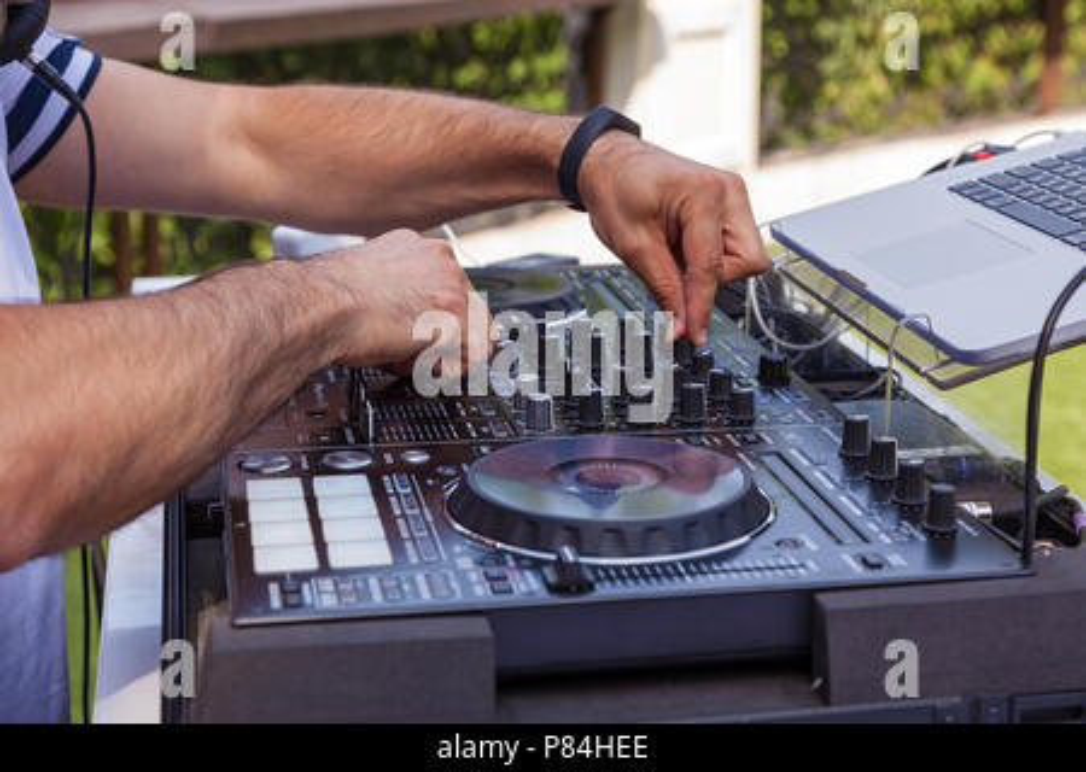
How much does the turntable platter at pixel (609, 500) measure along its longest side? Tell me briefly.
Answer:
I'd guess 14.6 cm.
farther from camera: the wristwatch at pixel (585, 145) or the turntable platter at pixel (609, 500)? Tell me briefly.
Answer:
I'd go with the wristwatch.
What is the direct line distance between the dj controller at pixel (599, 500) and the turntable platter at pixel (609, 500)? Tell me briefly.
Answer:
Estimated: 0.5 cm.
